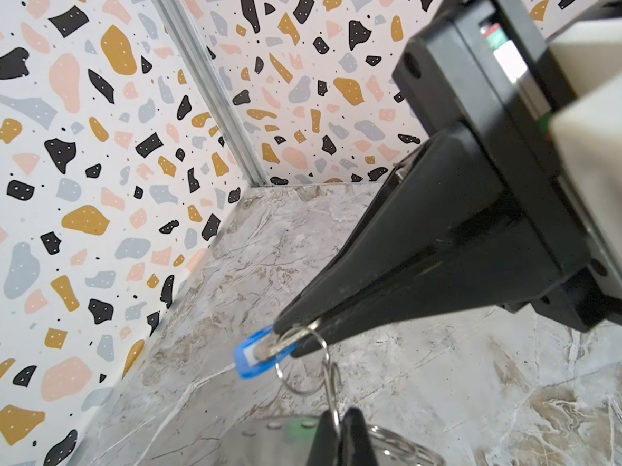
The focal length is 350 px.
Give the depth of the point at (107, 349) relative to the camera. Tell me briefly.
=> Close to 57.0 cm.
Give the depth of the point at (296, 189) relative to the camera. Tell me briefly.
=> Close to 75.3 cm.
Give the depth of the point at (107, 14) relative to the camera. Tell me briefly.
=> Close to 56.4 cm.
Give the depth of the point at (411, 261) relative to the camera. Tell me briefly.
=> Close to 10.3 cm.
